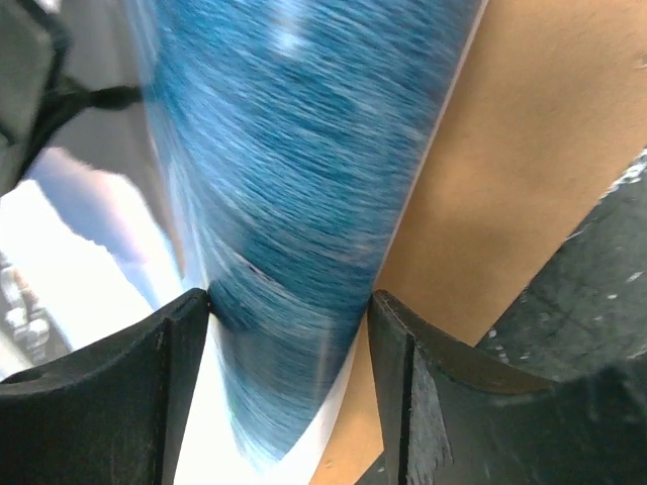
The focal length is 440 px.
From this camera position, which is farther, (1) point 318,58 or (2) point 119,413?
(1) point 318,58

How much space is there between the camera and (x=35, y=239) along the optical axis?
327 mm

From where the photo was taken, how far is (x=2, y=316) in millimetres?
413

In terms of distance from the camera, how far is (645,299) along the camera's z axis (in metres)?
0.128

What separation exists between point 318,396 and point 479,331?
6.1 cm

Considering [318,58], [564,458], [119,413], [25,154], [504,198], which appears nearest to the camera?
[564,458]

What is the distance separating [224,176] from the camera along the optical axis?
4.61 inches

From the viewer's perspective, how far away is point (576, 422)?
1.64 inches

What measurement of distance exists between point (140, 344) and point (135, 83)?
0.174 meters

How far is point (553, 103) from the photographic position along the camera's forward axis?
0.127m

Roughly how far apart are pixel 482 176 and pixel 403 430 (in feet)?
0.278

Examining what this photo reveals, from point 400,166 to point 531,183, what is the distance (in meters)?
0.045

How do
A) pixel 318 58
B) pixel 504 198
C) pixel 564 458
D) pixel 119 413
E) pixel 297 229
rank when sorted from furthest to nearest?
pixel 504 198 > pixel 297 229 > pixel 318 58 > pixel 119 413 > pixel 564 458

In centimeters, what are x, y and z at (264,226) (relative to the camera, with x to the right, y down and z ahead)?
(-1.6, -0.4, 12.0)

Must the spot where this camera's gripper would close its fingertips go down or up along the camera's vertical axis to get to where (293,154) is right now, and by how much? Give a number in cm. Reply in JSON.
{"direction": "up", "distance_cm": 4.1}

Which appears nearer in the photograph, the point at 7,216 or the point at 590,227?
the point at 590,227

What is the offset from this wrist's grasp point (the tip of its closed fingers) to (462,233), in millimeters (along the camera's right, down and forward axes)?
(60, -22, 2)

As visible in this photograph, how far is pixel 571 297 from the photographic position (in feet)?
0.454

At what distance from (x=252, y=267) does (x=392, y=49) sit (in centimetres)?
6.9

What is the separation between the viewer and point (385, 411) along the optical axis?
0.378 ft

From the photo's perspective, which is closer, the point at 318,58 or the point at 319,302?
the point at 318,58

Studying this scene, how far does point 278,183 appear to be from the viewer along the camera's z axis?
114 mm

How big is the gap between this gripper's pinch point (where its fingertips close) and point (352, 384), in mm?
67

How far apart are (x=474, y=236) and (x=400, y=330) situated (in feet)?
0.198

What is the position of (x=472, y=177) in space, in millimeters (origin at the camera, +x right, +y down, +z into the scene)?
(48, -21, 144)

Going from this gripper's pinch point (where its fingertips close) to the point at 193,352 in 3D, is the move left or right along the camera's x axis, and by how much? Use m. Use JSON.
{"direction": "left", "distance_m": 0.024}

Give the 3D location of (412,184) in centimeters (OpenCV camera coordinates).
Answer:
(2.7, -1.7, 13.4)
